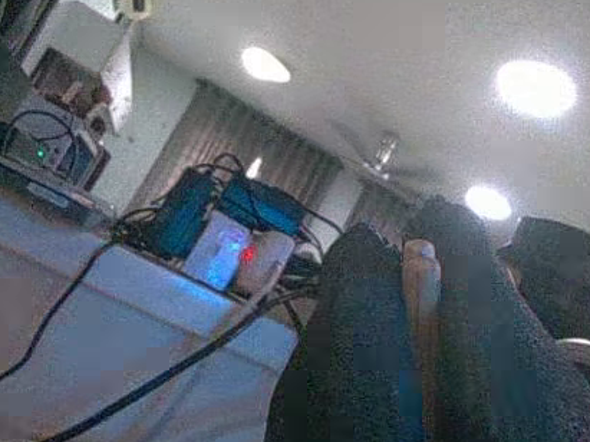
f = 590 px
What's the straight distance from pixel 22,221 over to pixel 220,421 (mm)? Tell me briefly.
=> Somewhere around 213 millimeters.
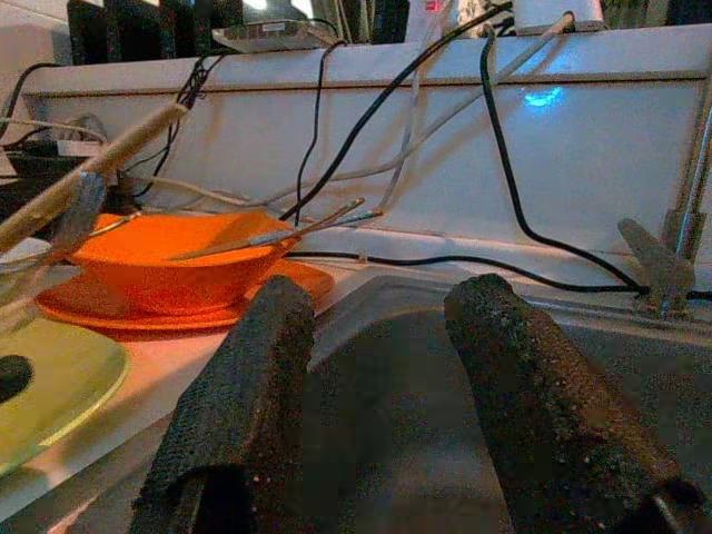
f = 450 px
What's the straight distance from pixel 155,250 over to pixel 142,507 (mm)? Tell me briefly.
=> Somewhere around 385 millimeters.
